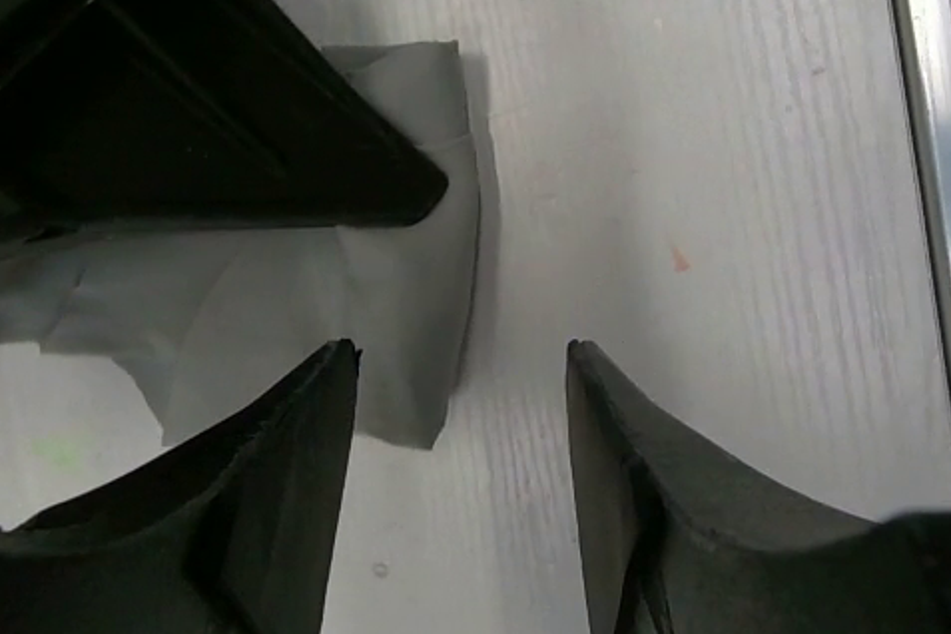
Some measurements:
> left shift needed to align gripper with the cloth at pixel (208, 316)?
Yes.
